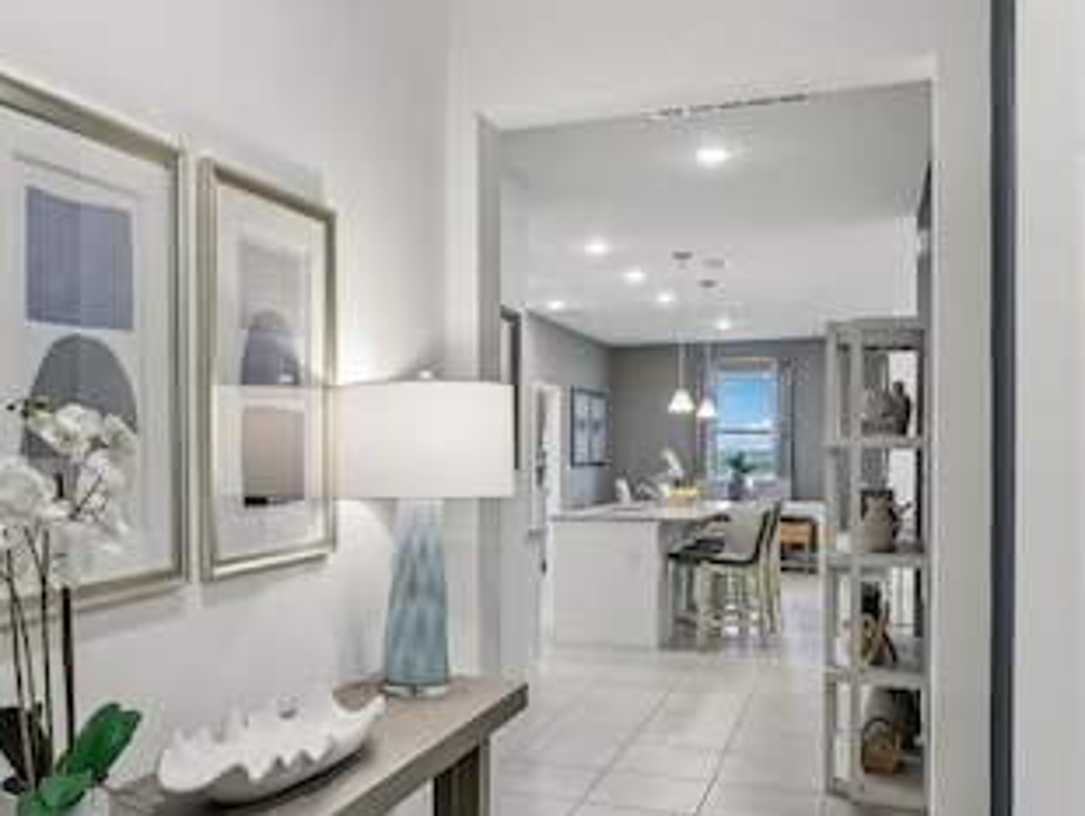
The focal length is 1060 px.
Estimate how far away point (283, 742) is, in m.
1.77
